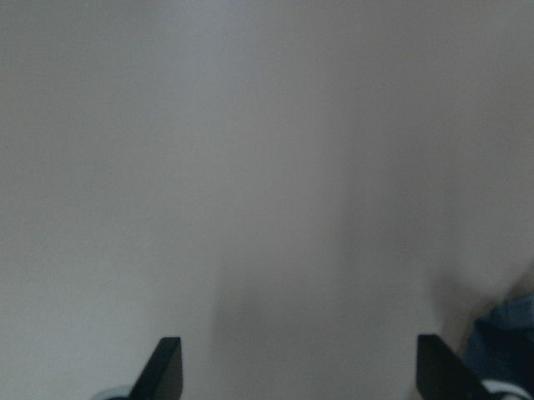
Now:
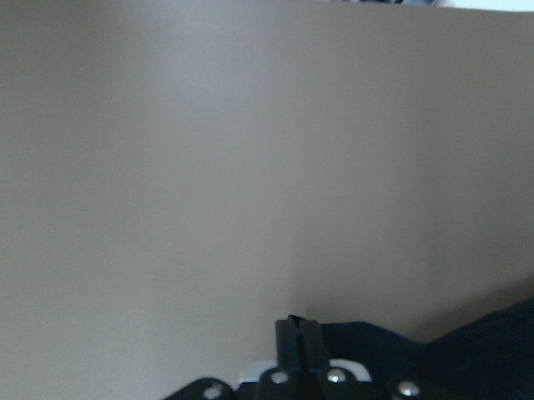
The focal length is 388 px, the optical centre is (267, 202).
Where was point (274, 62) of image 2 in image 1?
[298, 20]
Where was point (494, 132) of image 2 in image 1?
[469, 101]
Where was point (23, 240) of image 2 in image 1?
[67, 143]
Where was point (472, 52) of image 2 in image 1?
[458, 37]
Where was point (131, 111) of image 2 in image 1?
[169, 43]
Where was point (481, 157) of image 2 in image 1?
[458, 120]
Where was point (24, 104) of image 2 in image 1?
[68, 23]
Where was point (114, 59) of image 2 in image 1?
out of view
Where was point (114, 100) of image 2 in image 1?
[154, 32]
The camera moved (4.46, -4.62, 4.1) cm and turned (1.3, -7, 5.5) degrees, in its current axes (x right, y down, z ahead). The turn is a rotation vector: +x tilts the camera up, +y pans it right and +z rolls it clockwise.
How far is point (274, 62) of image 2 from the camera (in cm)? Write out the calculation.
Same point in image 1: (298, 20)
Lens distortion: small
Without the rotation = (298, 20) rotated by (-1.3, 7, -5.5) degrees = (328, 24)
Disparity in x = 328 − 274 = 54 px
Pixels from centre = 328 − 267 = 61 px
Depth = (focal length × move right − pixels from centre × move ahead) ÷ disparity = (388 × 4.46 − 61 × 4.1) ÷ 54 = (1730.48 − 250.1) ÷ 54 = 1480.38 ÷ 54 = 27.4 cm
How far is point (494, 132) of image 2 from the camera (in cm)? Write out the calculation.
Same point in image 1: (469, 101)
Lens distortion: small
Without the rotation = (469, 101) rotated by (-1.3, 7, -5.5) degrees = (521, 81)
Disparity in y = 81 − 132 = -51 px
Pixels from centre = 81 − 202 = -121 px
Depth = (focal length × move down − pixels from centre × move ahead) ÷ disparity = (388 × (-4.62) − (-121) × 4.1) ÷ (-51) = (-1792.56 − (-496.1)) ÷ (-51) = -1296.46 ÷ (-51) = 25.4 cm
